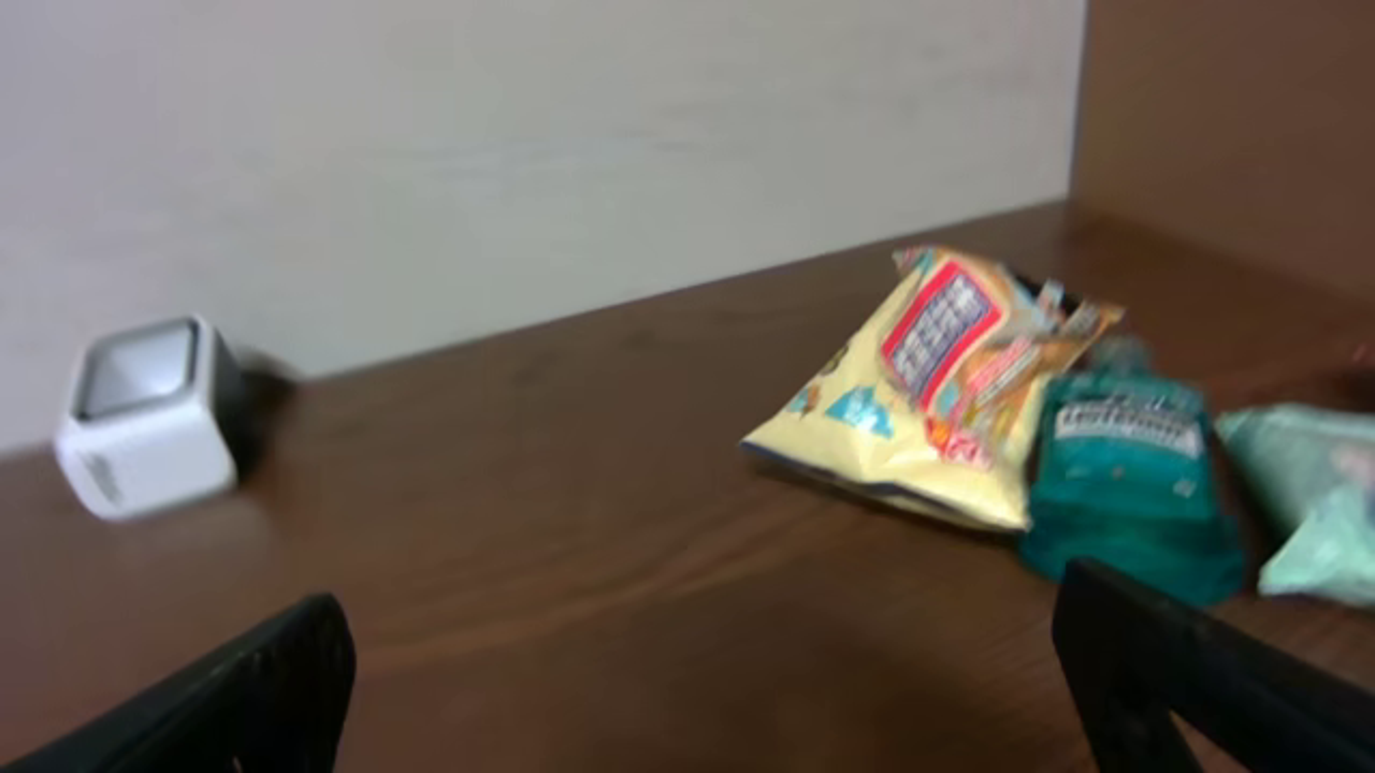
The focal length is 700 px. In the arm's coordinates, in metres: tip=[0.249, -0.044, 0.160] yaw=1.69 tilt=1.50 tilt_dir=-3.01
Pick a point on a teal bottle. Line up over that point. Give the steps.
Teal bottle: at (1131, 464)
Where the gripper would land: below the image
Offset right in the image: about 0.179 m
Offset up in the image: about 0.186 m
Image right, in the arm's axes = (cos(yaw), sin(yaw)) = (cos(1.69), sin(1.69)) = (-0.119, 0.993)
Image up, in the arm's axes = (-sin(yaw), cos(yaw)) = (-0.993, -0.119)
Move = offset right * image right + offset up * image up = 0.179 * (-0.119, 0.993) + 0.186 * (-0.993, -0.119) = (-0.206, 0.156) m
New position = tip + move = (0.249, -0.044) + (-0.206, 0.156) = (0.043, 0.112) m
Length of the move = sqrt((-0.206)^2 + 0.156^2) = 0.258 m
Lined up to begin with (within 0.02 m)? 0.258 >= 0.02, so no
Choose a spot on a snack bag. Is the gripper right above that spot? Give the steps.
Snack bag: at (937, 376)
Where the gripper would land: below the image
Offset right in the image: about 0.116 m
Offset up in the image: about 0.256 m
Image right, in the arm's axes = (cos(yaw), sin(yaw)) = (cos(1.69), sin(1.69)) = (-0.119, 0.993)
Image up, in the arm's axes = (-sin(yaw), cos(yaw)) = (-0.993, -0.119)
Move = offset right * image right + offset up * image up = 0.116 * (-0.119, 0.993) + 0.256 * (-0.993, -0.119) = (-0.268, 0.085) m
New position = tip + move = (0.249, -0.044) + (-0.268, 0.085) = (-0.019, 0.041) m
Length of the move = sqrt((-0.268)^2 + 0.085^2) = 0.281 m
Lined up (within 0.02 m)? 0.281 >= 0.02, so no
